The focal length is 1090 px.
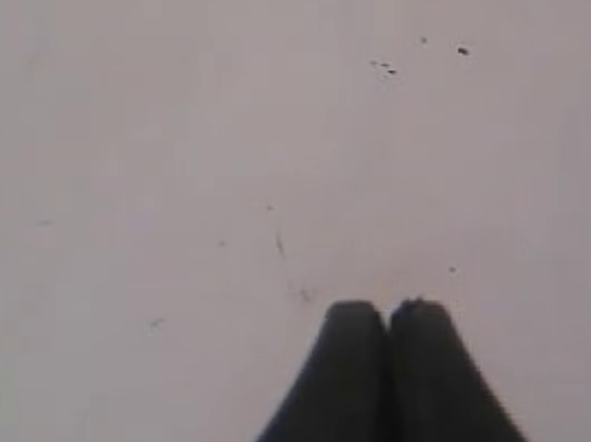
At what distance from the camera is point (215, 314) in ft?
0.880

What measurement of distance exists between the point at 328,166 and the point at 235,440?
0.256 feet

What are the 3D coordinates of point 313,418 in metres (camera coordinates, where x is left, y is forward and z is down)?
(-0.002, 0.093, 0.016)

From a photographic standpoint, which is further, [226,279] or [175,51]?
[175,51]

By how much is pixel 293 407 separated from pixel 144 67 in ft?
0.786

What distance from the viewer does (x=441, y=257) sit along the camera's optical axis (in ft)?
0.888

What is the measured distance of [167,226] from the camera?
0.285 metres

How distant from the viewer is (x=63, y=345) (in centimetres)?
26.8

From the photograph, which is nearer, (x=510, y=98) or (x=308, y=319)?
(x=308, y=319)

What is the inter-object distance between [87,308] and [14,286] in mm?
21

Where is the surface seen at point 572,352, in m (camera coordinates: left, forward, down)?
(-0.064, 0.252, 0.030)

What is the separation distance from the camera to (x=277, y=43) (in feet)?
1.052

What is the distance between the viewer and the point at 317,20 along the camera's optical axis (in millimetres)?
325

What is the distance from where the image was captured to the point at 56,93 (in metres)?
0.317

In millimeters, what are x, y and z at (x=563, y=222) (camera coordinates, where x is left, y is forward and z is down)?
(-68, 273, 0)

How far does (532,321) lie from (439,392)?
0.550ft

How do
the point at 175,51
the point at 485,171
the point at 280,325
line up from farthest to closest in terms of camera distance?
the point at 175,51
the point at 485,171
the point at 280,325

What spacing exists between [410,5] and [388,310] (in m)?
0.107

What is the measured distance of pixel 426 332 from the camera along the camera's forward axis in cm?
10.8

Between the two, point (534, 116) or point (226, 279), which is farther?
point (534, 116)

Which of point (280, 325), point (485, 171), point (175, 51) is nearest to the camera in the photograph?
point (280, 325)

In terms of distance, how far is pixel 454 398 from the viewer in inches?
3.75
